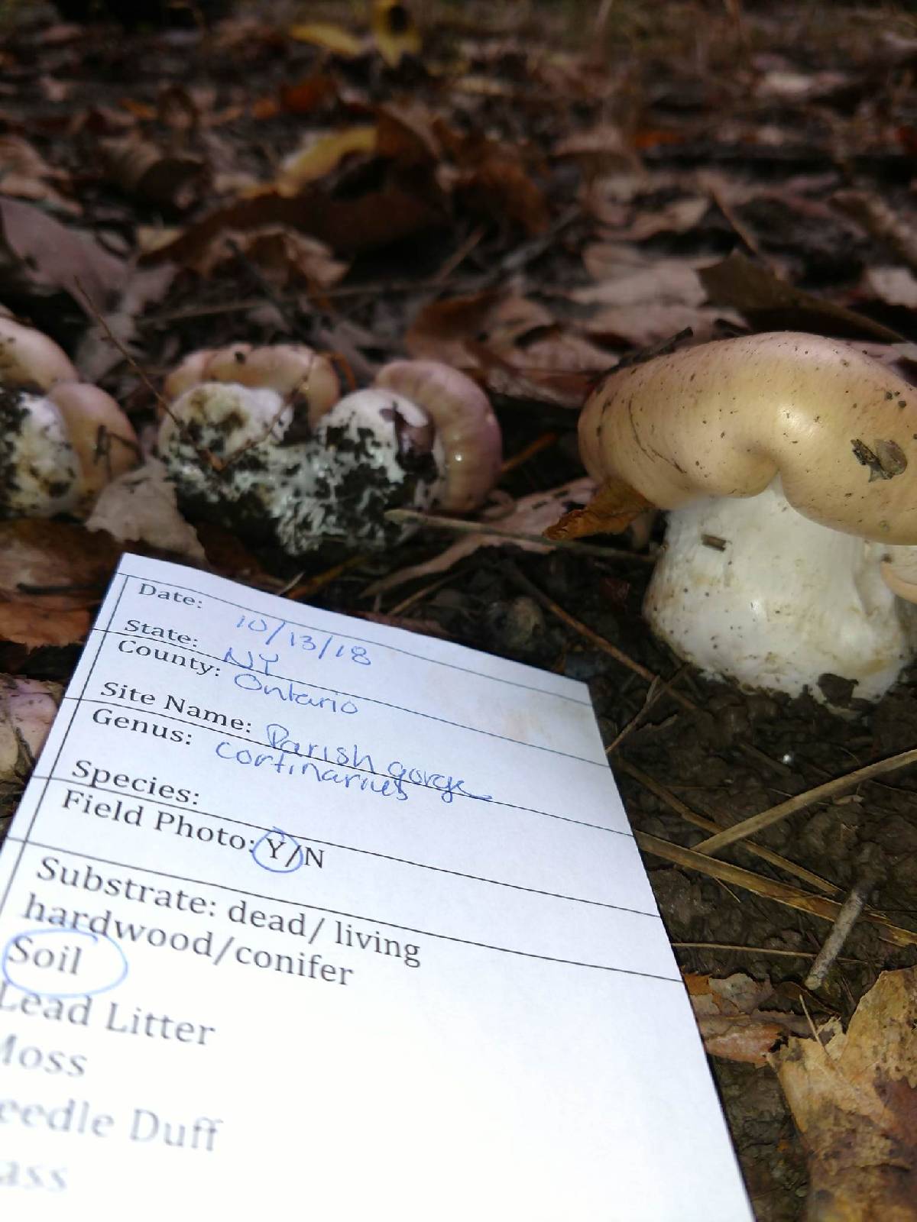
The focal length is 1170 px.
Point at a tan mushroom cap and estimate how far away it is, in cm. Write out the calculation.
Position in the image: (262, 373)
Edge pixels: (174, 370), (336, 379)
Span in pixels = sqrt((336 - 174)^2 + (379 - 370)^2) = 162 px
Physical span ≈ 3.4 cm
Distance = focal length * physical span / span in pixels = 1170 * 3.4 / 162 = 24.6 cm
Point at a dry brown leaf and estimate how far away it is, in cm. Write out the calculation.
Position in the image: (315, 220)
Edge pixels: (144, 257), (443, 211)
Span in pixels = sqrt((443 - 144)^2 + (257 - 211)^2) = 303 px
Physical span ≈ 8.8 cm
Distance = focal length * physical span / span in pixels = 1170 * 8.8 / 303 = 34.0 cm
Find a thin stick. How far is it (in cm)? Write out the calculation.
Position in the image: (515, 535)
Edge pixels: (388, 512), (654, 561)
Span in pixels = sqrt((654 - 388)^2 + (561 - 512)^2) = 270 px
Physical span ≈ 5.4 cm
Distance = focal length * physical span / span in pixels = 1170 * 5.4 / 270 = 23.4 cm
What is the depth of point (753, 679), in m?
0.22
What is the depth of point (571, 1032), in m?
0.17
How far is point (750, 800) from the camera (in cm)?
20.4
